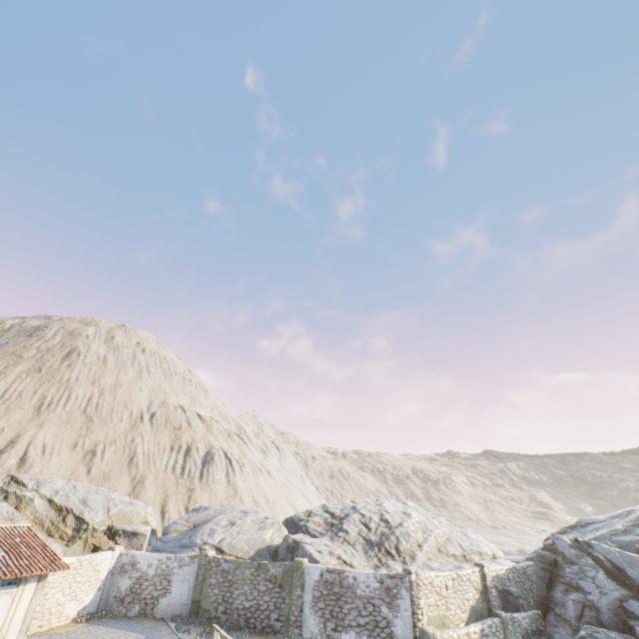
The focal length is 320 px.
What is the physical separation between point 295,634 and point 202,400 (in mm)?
69970

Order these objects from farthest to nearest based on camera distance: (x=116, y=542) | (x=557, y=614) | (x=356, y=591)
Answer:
(x=116, y=542) → (x=557, y=614) → (x=356, y=591)

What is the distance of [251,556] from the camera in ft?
69.6

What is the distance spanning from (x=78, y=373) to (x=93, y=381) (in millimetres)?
2968

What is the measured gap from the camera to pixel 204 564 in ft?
63.0

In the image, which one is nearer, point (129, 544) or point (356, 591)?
point (356, 591)

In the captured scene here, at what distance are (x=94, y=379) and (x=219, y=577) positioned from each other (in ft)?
178

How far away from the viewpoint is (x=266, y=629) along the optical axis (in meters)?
16.7

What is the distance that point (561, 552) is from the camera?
18.9m

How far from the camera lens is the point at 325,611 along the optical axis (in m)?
16.2

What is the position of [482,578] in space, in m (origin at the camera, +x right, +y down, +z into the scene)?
(9.38, 14.89, 18.36)

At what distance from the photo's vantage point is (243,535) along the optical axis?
72.7 ft

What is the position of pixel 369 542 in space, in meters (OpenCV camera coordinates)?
(3.69, 16.32, 23.36)

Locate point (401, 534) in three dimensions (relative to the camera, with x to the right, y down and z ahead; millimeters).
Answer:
(6220, 16247, 24125)

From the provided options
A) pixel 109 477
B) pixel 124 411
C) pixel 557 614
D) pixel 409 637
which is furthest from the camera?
pixel 124 411

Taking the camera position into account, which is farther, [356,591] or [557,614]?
[557,614]

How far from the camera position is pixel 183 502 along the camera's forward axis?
135 feet

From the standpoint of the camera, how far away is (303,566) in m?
17.4

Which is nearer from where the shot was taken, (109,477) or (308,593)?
(308,593)

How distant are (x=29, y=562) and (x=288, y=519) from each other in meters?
17.9

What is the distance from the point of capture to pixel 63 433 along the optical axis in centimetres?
4488

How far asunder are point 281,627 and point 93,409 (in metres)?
50.0
